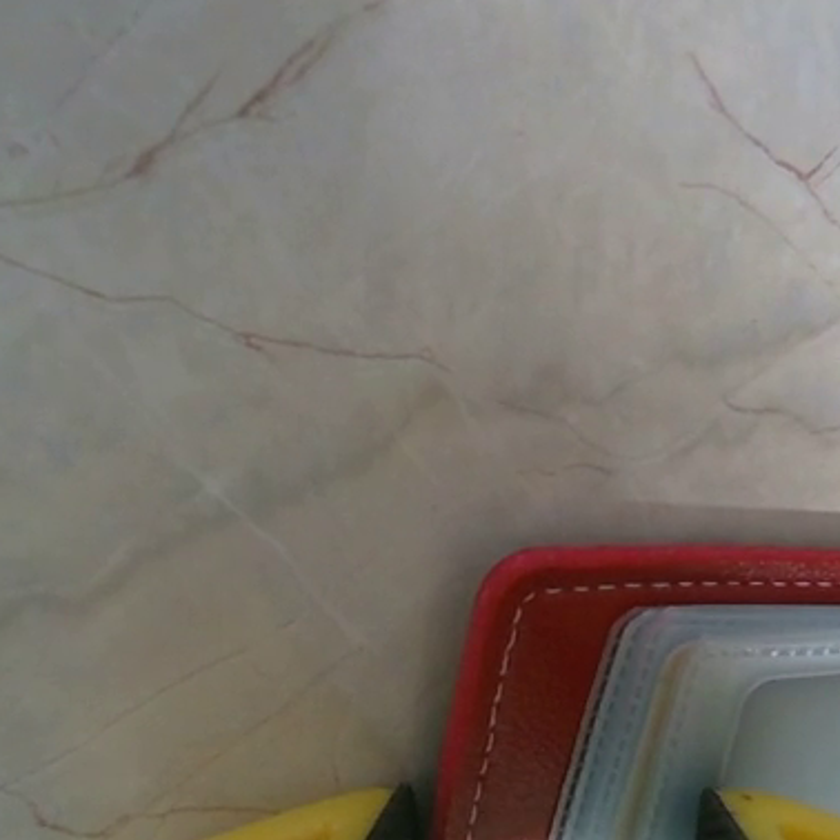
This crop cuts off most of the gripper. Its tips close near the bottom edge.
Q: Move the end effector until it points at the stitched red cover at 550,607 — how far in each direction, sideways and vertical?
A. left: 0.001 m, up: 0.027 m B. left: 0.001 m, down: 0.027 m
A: A
